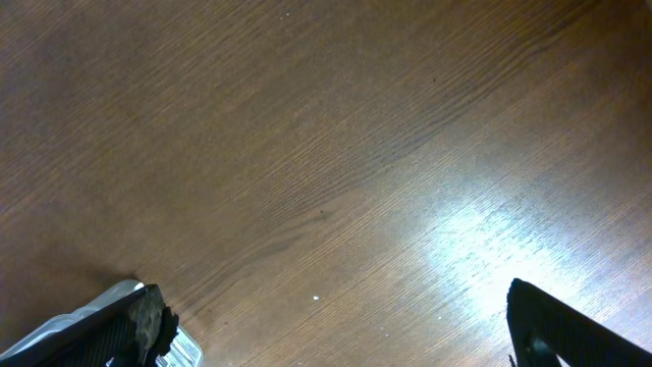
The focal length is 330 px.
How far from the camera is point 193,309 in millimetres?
322

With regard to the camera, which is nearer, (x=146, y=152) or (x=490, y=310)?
(x=146, y=152)

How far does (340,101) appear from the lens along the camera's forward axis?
1.018 feet

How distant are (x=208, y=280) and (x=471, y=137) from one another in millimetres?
293

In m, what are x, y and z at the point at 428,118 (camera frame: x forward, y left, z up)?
(0.319, -0.102, 0.061)

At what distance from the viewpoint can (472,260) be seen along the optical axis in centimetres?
34.1

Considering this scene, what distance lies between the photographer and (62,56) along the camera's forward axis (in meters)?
0.28

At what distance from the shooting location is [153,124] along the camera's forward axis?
0.30 metres

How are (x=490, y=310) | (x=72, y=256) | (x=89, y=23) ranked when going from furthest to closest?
(x=490, y=310) > (x=72, y=256) > (x=89, y=23)

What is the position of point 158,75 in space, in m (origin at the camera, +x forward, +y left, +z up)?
(0.293, 0.147, 0.095)

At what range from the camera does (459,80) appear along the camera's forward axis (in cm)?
31.8

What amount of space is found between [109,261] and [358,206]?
0.24 metres

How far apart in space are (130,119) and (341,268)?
0.791 ft

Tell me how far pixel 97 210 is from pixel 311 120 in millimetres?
214

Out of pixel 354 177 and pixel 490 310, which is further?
pixel 490 310

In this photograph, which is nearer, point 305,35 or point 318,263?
point 305,35

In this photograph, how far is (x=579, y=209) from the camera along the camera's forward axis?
34.4 centimetres

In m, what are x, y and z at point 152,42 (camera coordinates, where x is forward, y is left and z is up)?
(0.289, 0.151, 0.124)

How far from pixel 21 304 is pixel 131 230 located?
124mm

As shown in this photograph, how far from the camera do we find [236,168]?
1.015ft

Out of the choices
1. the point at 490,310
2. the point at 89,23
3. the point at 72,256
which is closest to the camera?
the point at 89,23

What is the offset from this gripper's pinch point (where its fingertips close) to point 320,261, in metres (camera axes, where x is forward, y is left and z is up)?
(0.232, 0.002, -0.043)

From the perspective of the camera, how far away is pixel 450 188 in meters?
0.33

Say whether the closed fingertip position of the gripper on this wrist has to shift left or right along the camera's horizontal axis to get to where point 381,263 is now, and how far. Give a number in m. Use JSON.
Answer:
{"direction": "right", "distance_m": 0.059}

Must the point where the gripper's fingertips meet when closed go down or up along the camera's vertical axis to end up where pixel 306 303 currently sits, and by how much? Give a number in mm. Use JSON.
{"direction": "down", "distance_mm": 86}

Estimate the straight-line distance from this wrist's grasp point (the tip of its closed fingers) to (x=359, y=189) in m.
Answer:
0.23

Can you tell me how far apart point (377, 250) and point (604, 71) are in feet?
0.95
